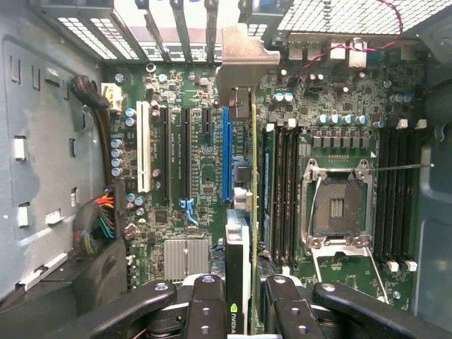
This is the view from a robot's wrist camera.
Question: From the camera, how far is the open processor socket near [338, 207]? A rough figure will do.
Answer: 29 centimetres

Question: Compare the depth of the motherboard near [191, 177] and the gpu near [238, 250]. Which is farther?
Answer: the motherboard

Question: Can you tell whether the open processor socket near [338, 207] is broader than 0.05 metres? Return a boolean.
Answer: true

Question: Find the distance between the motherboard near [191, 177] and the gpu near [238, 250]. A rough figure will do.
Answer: 16 centimetres

